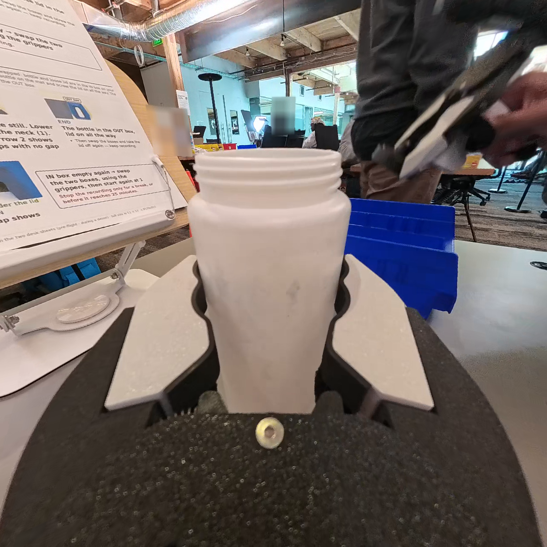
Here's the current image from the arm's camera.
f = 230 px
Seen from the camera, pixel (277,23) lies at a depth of 356.5 centimeters.
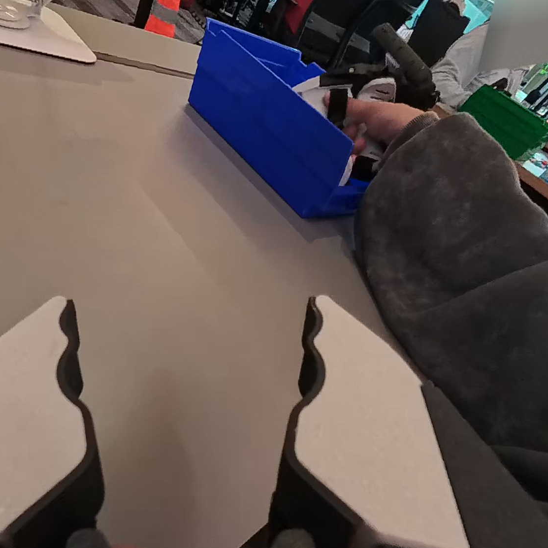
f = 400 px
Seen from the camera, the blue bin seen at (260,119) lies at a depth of 52.7 centimeters.
